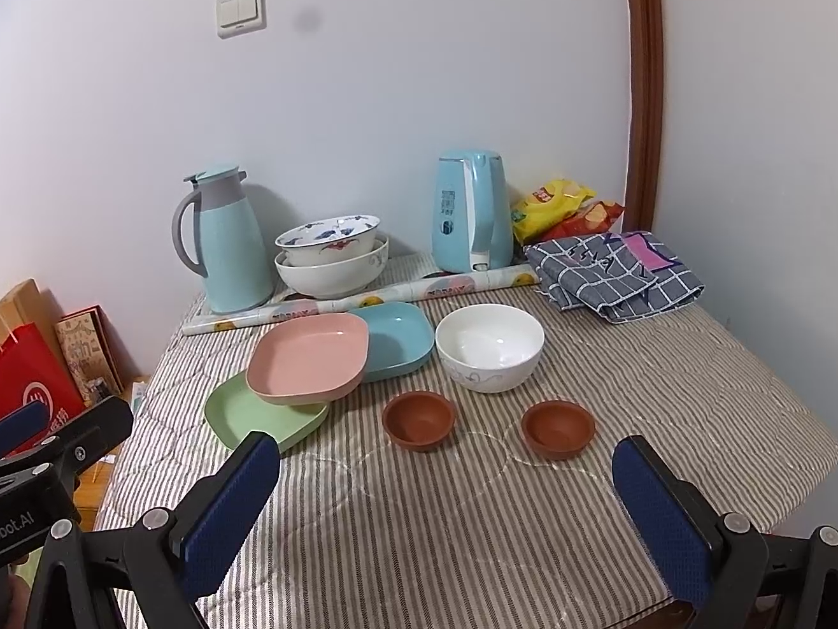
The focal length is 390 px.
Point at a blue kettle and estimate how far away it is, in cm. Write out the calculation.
Pixel: (472, 229)
Opposite edges: (434, 212), (510, 210)
Apparent size = sqrt((510 - 434)^2 + (212 - 210)^2) = 76 px
Real size: about 12.7 cm
Distance from the camera = focal length * real size / apparent size = 390 * 12.7 / 76 = 65.2 cm
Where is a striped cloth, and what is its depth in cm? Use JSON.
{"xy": [387, 566], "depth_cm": 27.2}
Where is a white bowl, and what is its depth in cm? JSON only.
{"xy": [490, 345], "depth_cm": 48.2}
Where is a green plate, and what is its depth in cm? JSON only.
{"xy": [235, 411], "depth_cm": 41.6}
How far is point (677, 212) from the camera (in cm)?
72.1
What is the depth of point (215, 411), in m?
0.40
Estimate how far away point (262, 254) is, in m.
0.61
